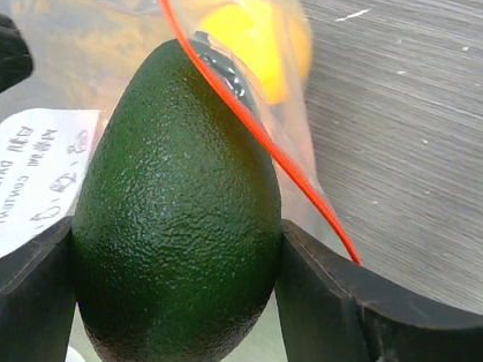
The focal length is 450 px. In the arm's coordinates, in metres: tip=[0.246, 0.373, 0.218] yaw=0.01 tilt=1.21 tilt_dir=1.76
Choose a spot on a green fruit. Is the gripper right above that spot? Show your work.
Green fruit: at (178, 224)
Where the gripper would land: (176, 228)
Gap right in the picture ≈ 0.015 m
Gap up in the picture ≈ -0.004 m
Picture right, in the arm's axes = (cos(yaw), sin(yaw)) = (cos(0.01), sin(0.01)) = (1.000, 0.010)
Picture up, in the arm's axes = (-sin(yaw), cos(yaw)) = (-0.010, 1.000)
Move = gap right × picture right + gap up × picture up = 0.015 × (1.000, 0.010) + (-0.004) × (-0.010, 1.000) = (0.015, -0.004) m
Goal = tip + move = (0.246, 0.373) + (0.015, -0.004) = (0.261, 0.369) m
Length of the move = √(0.015² + (-0.004)²) = 0.016 m
Lined up (within 0.02 m)? 0.016 < 0.02, so yes
